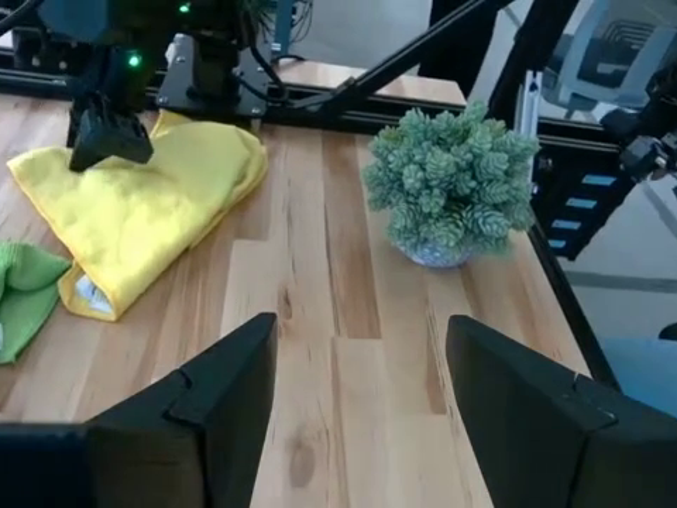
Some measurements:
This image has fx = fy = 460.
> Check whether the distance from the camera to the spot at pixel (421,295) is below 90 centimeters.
yep
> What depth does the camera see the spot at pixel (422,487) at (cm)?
31 centimeters
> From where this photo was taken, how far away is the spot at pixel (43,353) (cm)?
32 centimeters
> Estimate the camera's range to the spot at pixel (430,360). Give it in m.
0.38 meters
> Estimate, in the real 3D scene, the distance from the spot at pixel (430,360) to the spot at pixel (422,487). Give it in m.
0.10 meters
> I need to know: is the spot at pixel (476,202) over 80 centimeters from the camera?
nope
